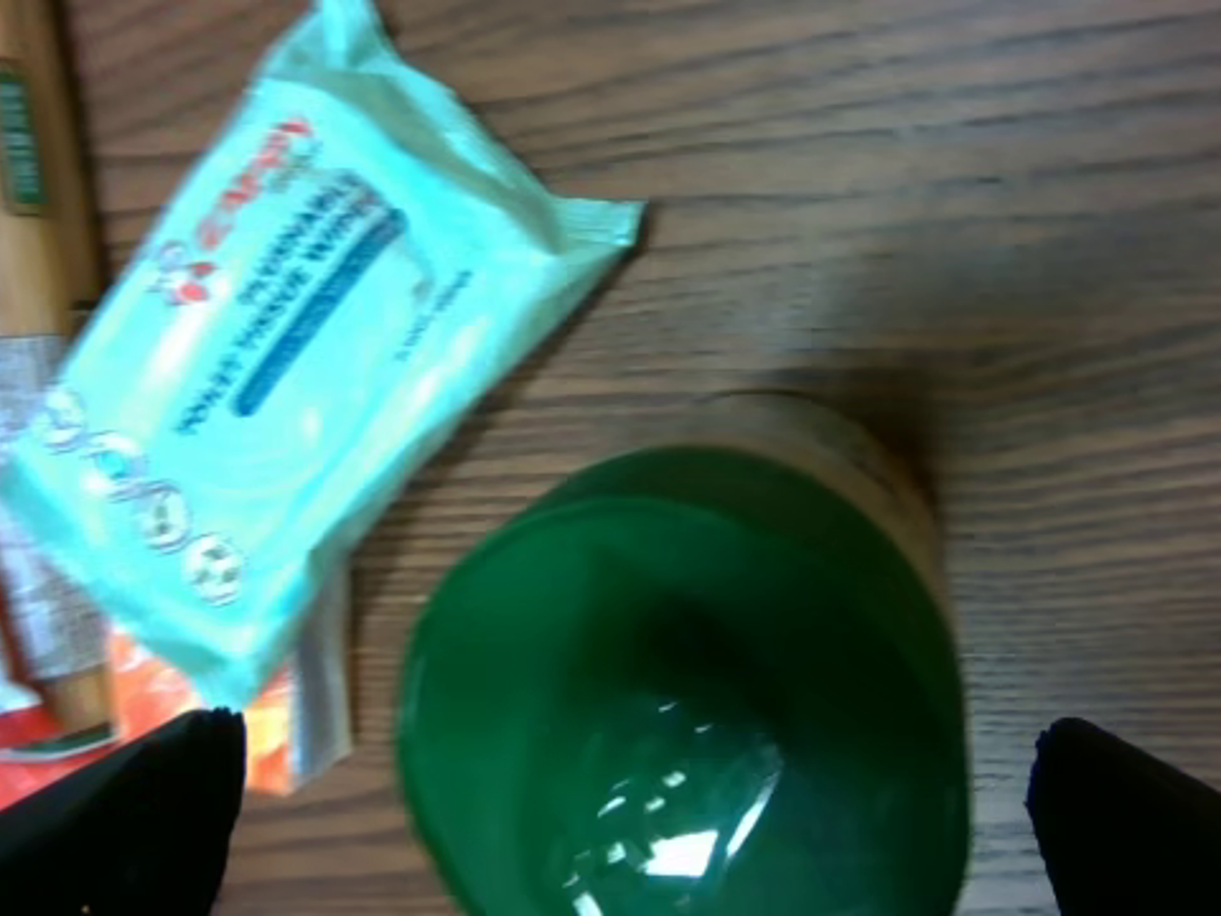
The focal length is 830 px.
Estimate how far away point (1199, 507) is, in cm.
14.4
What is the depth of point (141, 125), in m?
0.19
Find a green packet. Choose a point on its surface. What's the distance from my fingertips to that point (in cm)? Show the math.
Where the fingertips would meet: pixel (639, 757), depth ~ 9.5 cm
Green packet: pixel (362, 265), depth ~ 15.3 cm
Forward = object depth - fingertip depth = 15.3 - 9.5 = 5.8 cm
Right of the fingertips ~ -5.2 cm
Down from the fingertips ~ -7.0 cm
Straight-line distance = sqrt(forward**2 + right**2 + down**2) = sqrt(5.8**2 + (-5.2)**2 + (-7.0)**2) = 10.5 cm
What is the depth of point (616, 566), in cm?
8.3
